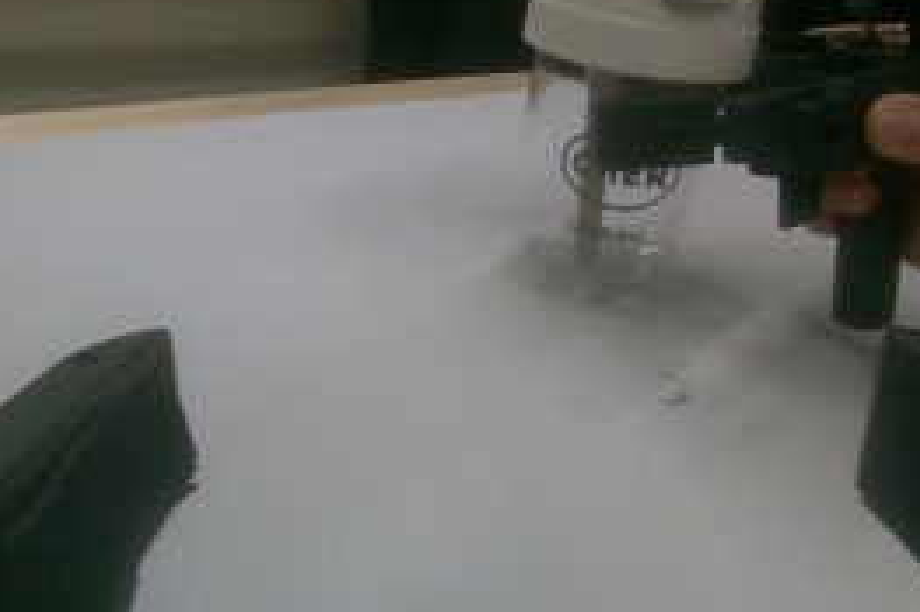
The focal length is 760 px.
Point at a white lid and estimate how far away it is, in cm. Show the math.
Position in the image: (634, 19)
Edge pixels: (529, 1), (757, 36)
Size in pixels = √((757 - 529)² + (36 - 1)²) = 231 px
Real size ≈ 7.9 cm
Depth = focal length × real size / size in pixels = 760 × 7.9 / 231 = 26.0 cm
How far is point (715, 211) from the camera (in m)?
0.430
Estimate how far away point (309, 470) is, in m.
0.208
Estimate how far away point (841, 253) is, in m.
0.295
